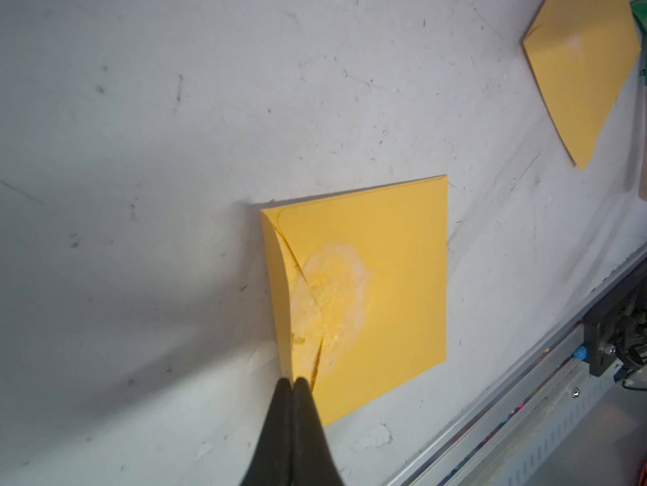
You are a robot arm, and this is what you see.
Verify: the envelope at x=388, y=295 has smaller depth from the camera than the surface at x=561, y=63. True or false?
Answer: True.
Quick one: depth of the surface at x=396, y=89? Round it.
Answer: It's 13 cm away.
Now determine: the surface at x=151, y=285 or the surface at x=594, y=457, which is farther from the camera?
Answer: The surface at x=594, y=457, it's more distant.
